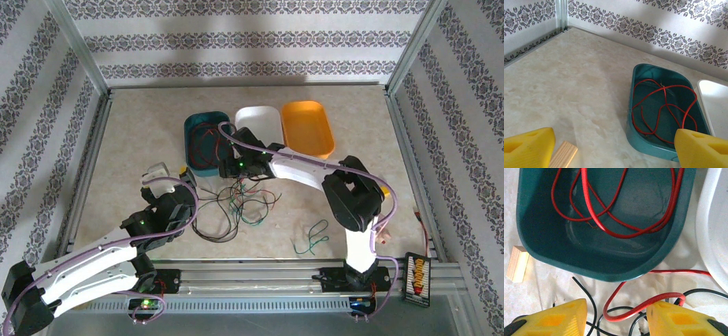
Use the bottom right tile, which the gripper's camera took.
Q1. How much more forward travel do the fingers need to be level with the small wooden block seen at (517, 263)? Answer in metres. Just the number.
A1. 0.137

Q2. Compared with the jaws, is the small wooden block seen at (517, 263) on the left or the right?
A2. left

